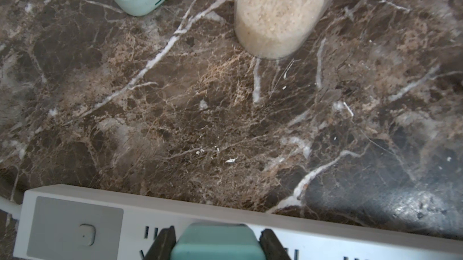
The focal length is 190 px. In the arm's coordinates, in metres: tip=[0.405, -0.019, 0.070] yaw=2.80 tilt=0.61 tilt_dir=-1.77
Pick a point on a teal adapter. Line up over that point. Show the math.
Teal adapter: pixel (216, 254)
Going straight down, the gripper lands at: (216, 237)
Offset right in the picture ≈ 0.002 m
Offset up in the picture ≈ 0.001 m
Picture right, in the arm's axes = (cos(yaw), sin(yaw)) = (cos(2.80), sin(2.80)) = (-0.942, 0.335)
Picture up, in the arm's axes = (-sin(yaw), cos(yaw)) = (-0.335, -0.942)
Move = offset right · picture right + offset up · picture up = 0.002 · (-0.942, 0.335) + 0.001 · (-0.335, -0.942) = (-0.002, 0.000) m
New position = tip + move = (0.405, -0.019) + (-0.002, 0.000) = (0.403, -0.019) m
Distance to move = √((-0.002)² + 0.000²) = 0.002 m
Already lined up (within 0.02 m)? 0.002 < 0.02, so yes
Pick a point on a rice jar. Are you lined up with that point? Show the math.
Rice jar: pixel (279, 9)
Going straight down, the gripper lands at: (216, 237)
Offset right in the picture ≈ 0.037 m
Offset up in the picture ≈ 0.122 m
Picture right, in the arm's axes = (cos(yaw), sin(yaw)) = (cos(2.80), sin(2.80)) = (-0.942, 0.335)
Picture up, in the arm's axes = (-sin(yaw), cos(yaw)) = (-0.335, -0.942)
Move = offset right · picture right + offset up · picture up = 0.037 · (-0.942, 0.335) + 0.122 · (-0.335, -0.942) = (-0.076, -0.103) m
New position = tip + move = (0.405, -0.019) + (-0.076, -0.103) = (0.329, -0.122) m
Distance to move = √((-0.076)² + (-0.103)²) = 0.128 m
Lined up (within 0.02 m)? 0.128 ≥ 0.02, so no
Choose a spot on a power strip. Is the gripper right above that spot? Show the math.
Power strip: pixel (360, 246)
Going straight down, the gripper lands at: (216, 237)
Offset right in the picture ≈ 0.086 m
Offset up in the picture ≈ -0.014 m
Picture right, in the arm's axes = (cos(yaw), sin(yaw)) = (cos(2.80), sin(2.80)) = (-0.942, 0.335)
Picture up, in the arm's axes = (-sin(yaw), cos(yaw)) = (-0.335, -0.942)
Move = offset right · picture right + offset up · picture up = 0.086 · (-0.942, 0.335) + (-0.014) · (-0.335, -0.942) = (-0.076, 0.042) m
New position = tip + move = (0.405, -0.019) + (-0.076, 0.042) = (0.329, 0.023) m
Distance to move = √((-0.076)² + 0.042²) = 0.087 m
Lined up (within 0.02 m)? 0.087 ≥ 0.02, so no
